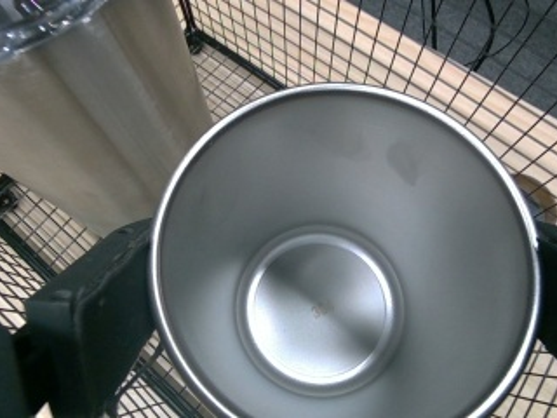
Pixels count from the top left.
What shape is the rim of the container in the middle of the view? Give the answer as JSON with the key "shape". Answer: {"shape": "round"}
What is the distance between the camera and the shiny metal cup at [342, 253]? [centimeters] Number only. Answer: 12.7
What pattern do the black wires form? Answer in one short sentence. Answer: The black wires form a criss-cross grid.
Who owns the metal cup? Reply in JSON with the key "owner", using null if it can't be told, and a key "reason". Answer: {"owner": null, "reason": "The photo doesn't show who owns the cup."}
